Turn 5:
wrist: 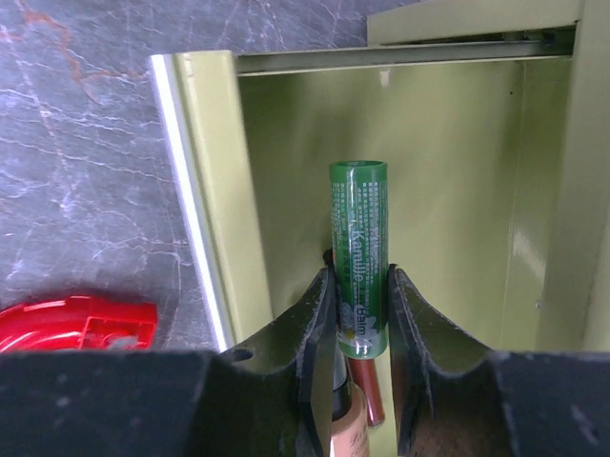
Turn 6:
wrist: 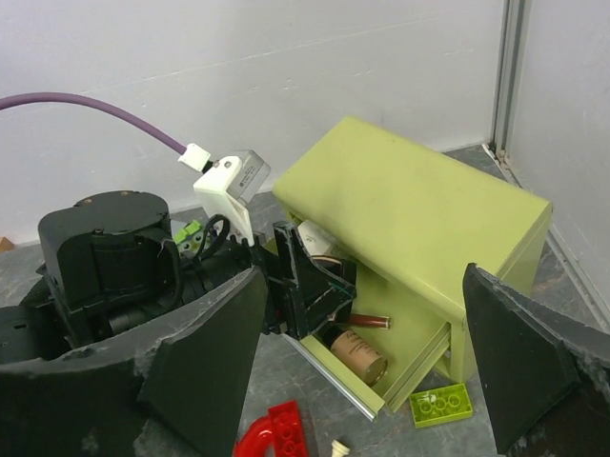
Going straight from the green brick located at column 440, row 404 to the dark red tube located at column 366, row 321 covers 12.5 centimetres.
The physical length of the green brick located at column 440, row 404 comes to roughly 6.5 centimetres.
